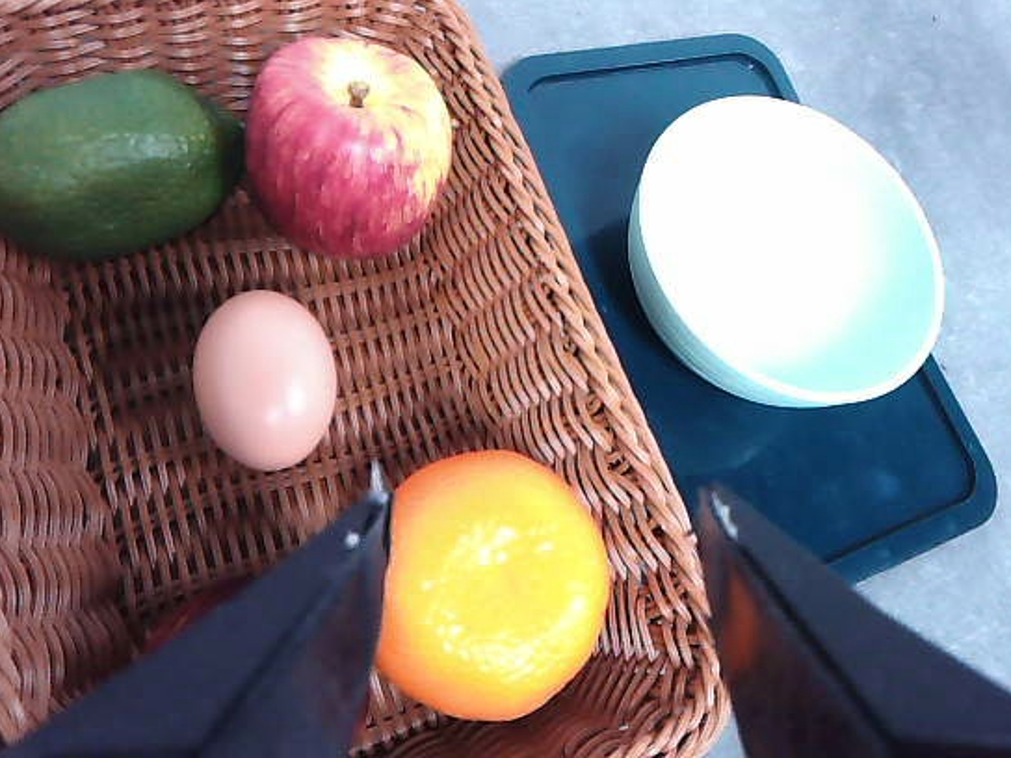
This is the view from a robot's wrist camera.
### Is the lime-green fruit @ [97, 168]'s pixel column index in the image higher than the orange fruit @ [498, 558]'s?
no

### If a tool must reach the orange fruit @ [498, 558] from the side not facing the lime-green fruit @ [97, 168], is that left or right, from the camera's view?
right

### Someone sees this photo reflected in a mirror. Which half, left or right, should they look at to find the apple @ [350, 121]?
right

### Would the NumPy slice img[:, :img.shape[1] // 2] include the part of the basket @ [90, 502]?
yes

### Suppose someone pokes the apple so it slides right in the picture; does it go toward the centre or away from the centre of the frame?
toward the centre

